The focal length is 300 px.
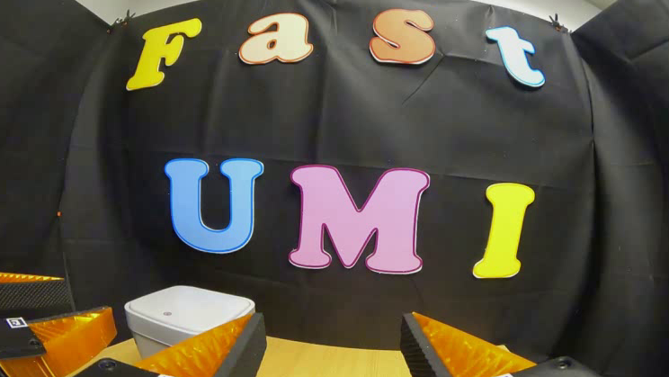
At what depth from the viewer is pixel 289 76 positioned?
820mm

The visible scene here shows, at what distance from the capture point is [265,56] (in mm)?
827

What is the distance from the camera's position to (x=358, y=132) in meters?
0.791

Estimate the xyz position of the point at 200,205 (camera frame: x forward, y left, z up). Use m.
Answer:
(0.817, 0.409, -0.058)

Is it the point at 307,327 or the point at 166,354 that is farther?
the point at 307,327

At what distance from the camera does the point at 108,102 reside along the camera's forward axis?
0.815 meters

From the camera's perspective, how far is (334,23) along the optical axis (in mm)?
846

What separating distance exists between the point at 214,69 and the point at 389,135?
617 mm

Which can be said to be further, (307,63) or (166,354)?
(307,63)

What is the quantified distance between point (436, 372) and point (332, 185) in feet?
2.336

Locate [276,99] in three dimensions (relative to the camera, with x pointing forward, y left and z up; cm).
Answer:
(81.5, 17.2, 30.4)

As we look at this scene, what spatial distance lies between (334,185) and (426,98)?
1.321ft

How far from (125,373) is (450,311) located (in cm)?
91.4

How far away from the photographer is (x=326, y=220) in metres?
0.788

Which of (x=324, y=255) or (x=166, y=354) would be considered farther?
(x=324, y=255)

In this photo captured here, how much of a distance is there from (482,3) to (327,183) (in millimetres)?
1084

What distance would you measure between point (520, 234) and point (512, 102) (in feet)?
1.562

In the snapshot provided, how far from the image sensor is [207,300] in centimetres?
52.6

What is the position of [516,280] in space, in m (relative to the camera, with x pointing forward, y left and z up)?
(0.749, -0.589, -0.329)

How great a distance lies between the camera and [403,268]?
0.771 meters

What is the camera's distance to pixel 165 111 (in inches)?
32.22
